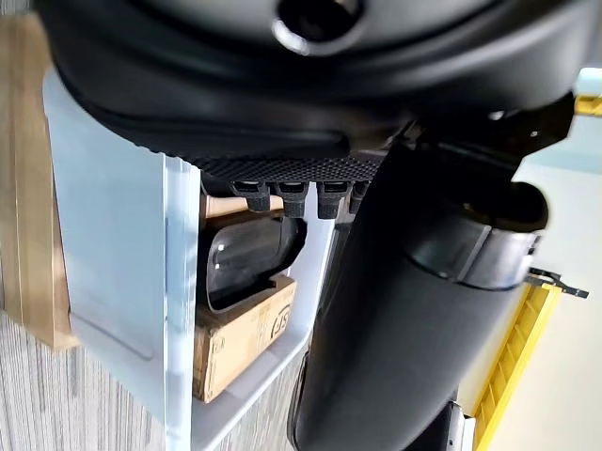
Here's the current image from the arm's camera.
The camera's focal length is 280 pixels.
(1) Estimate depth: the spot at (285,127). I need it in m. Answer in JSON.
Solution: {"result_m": 0.053}
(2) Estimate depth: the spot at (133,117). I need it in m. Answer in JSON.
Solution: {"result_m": 0.054}
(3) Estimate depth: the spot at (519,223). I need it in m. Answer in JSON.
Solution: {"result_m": 0.051}
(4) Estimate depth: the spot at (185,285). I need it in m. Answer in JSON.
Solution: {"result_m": 0.328}
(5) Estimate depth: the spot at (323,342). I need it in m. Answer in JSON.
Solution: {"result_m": 0.086}
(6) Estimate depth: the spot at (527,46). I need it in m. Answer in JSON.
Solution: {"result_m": 0.037}
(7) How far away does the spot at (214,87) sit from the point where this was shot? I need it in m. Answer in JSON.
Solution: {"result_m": 0.046}
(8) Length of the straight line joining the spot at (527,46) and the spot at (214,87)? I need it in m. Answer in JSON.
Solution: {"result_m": 0.045}
